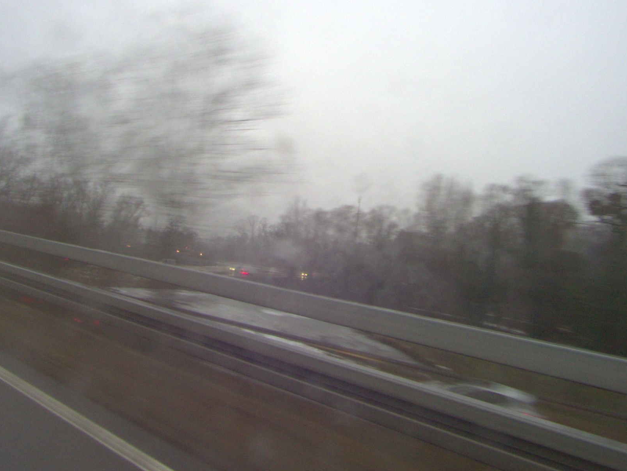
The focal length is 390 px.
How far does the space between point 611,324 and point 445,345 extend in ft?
52.1

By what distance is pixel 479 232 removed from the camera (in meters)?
51.4

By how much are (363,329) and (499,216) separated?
23155 mm

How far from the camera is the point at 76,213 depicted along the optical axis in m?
12.2

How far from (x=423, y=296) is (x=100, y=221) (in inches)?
2213

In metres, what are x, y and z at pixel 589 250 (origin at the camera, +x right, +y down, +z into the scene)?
(27.45, 1.47, 40.02)

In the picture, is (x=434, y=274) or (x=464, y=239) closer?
(x=464, y=239)

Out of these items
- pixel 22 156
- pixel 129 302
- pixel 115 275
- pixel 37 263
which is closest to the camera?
pixel 115 275

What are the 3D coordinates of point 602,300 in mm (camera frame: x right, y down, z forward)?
(24786, 5404, 34424)

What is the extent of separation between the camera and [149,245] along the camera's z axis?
10.4 meters

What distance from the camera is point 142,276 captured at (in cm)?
406

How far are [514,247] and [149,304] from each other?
42.4 m

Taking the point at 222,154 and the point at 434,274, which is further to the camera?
the point at 434,274

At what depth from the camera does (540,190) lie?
43.7 m

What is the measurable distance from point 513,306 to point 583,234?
42.2 feet

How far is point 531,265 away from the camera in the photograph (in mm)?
43572

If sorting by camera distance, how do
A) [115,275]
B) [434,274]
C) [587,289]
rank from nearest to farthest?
[115,275], [587,289], [434,274]

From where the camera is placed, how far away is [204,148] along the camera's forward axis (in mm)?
11596

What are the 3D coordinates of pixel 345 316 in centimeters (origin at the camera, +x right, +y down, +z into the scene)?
(536, 1344, 6683)

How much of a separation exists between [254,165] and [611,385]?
119 ft

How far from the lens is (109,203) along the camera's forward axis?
41.6 ft

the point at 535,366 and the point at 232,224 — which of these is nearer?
the point at 232,224

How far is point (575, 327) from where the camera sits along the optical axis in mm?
40105
